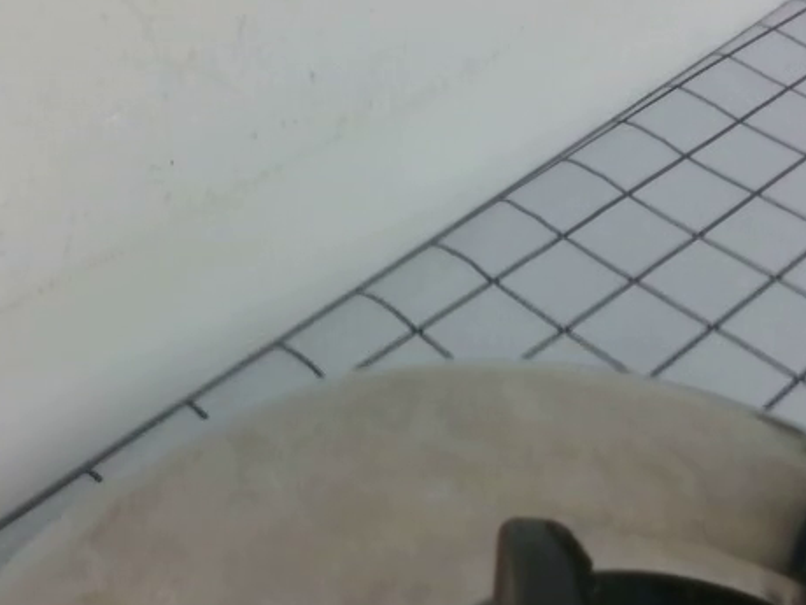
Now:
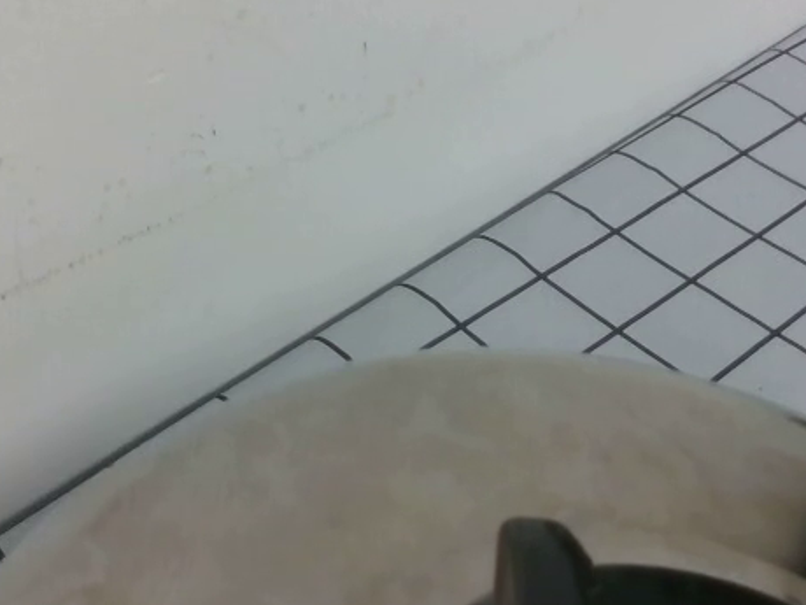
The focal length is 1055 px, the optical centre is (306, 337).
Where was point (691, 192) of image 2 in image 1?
[635, 195]
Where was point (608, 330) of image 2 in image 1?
[556, 331]
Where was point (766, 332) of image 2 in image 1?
[704, 327]
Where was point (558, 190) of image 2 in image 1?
[509, 198]
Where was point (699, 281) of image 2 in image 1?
[642, 281]
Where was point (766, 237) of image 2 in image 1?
[706, 237]
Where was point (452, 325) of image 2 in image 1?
[409, 330]
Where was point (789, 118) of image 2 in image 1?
[730, 120]
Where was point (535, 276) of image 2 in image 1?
[487, 281]
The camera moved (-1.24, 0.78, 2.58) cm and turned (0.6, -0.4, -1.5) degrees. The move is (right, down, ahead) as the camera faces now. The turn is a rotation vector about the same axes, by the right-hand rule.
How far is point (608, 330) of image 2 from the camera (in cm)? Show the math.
In image 1: (556, 331)
Lens distortion: small
Without the rotation = (556, 331) rotated by (-0.6, 0.4, 1.5) degrees = (564, 349)
Disparity in x = 564 − 608 = -44 px
Pixels from centre = 564 − 306 = 258 px
Depth = (focal length × move right − pixels from centre × move ahead) / disparity = (1055 × (-1.24) − 258 × 2.58) / (-44) = (-1308.2 − 665.64) / (-44) = -1973.84 / (-44) = 44.9 cm
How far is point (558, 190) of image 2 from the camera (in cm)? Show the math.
In image 1: (509, 198)
Lens distortion: small
Without the rotation = (509, 198) rotated by (-0.6, 0.4, 1.5) degrees = (520, 214)
Disparity in x = 520 − 558 = -38 px
Pixels from centre = 520 − 306 = 214 px
Depth = (focal length × move right − pixels from centre × move ahead) / disparity = (1055 × (-1.24) − 214 × 2.58) / (-38) = (-1308.2 − 552.12) / (-38) = -1860.32 / (-38) = 49.0 cm
